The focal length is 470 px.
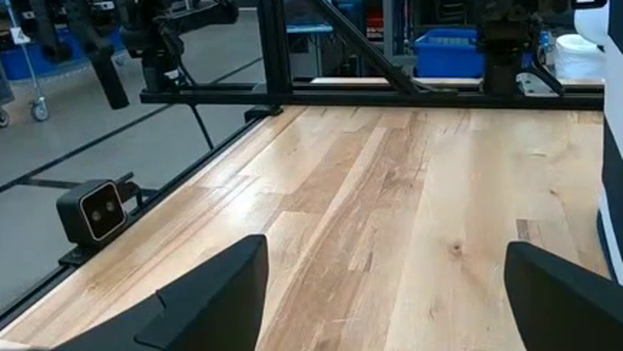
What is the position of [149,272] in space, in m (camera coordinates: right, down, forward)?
(-0.134, 0.082, 0.397)

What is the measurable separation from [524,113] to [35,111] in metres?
3.83

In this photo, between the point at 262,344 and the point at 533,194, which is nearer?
the point at 262,344

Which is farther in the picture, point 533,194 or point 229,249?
point 533,194

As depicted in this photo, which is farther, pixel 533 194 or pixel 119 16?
pixel 119 16

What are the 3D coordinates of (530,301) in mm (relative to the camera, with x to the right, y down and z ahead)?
(45, 26, 92)

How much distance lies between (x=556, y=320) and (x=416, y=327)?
0.787 ft

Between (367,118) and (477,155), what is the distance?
204 mm

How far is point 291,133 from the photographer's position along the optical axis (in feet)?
2.21

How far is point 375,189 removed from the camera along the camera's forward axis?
1.617ft

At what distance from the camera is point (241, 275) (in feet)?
0.28

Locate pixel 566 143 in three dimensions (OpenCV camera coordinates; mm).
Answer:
(315, -39, 550)

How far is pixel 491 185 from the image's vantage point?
0.48m

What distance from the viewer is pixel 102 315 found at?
352 mm

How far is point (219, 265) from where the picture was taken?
0.09m

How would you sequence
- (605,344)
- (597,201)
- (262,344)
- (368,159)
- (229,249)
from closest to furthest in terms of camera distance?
(605,344) → (229,249) → (262,344) → (597,201) → (368,159)

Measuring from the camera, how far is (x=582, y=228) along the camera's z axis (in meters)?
0.39

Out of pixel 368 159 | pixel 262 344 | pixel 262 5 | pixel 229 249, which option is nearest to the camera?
pixel 229 249

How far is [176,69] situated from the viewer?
860 mm

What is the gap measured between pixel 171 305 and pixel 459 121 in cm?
64.0

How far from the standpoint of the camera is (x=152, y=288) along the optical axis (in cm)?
37.7

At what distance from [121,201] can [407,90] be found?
0.46 metres
